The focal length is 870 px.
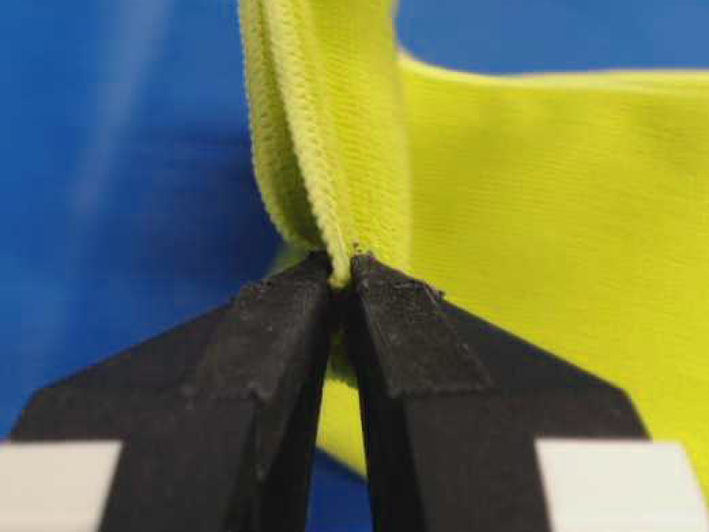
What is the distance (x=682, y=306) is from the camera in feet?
0.73

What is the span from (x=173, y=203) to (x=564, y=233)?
116mm

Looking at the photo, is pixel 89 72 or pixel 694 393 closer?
pixel 694 393

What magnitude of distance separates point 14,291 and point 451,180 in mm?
134

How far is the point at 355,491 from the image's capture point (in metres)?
0.23

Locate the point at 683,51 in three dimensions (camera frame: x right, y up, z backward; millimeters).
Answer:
(102, 67, -269)

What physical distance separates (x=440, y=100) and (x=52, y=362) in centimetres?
13.5

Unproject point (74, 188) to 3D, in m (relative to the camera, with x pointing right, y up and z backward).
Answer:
(-0.088, 0.024, -0.271)

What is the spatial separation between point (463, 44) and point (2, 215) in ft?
0.51

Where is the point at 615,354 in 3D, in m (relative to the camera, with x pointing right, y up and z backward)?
(0.066, -0.022, -0.220)

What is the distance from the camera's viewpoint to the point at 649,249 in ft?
0.76

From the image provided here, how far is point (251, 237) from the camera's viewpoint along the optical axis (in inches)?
10.06

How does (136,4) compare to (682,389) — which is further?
(136,4)

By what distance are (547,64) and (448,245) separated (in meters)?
0.08

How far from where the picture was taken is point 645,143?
0.799 ft

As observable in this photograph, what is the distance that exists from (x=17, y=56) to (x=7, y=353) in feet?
0.36

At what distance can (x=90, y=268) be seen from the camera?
258 mm

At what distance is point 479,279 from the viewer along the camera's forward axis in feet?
0.75

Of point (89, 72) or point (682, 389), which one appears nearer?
point (682, 389)

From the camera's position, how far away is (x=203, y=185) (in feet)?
0.87

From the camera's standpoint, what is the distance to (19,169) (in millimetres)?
277
